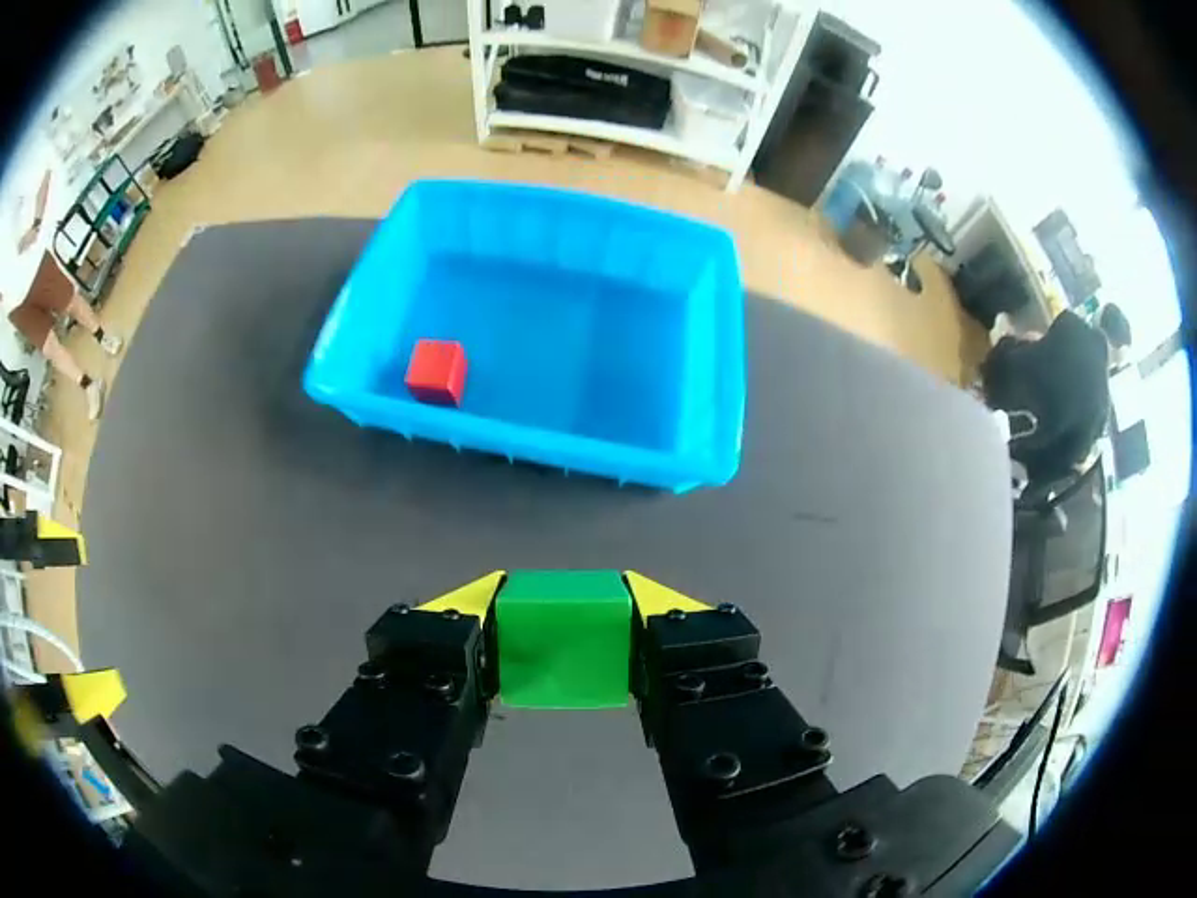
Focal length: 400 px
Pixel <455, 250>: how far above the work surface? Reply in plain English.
Its height is 1.7 cm.
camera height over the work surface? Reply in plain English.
The camera is at 24.1 cm.
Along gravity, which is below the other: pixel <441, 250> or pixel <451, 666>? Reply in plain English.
It's pixel <441, 250>.
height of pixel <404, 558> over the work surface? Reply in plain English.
Its height is 0.0 cm.
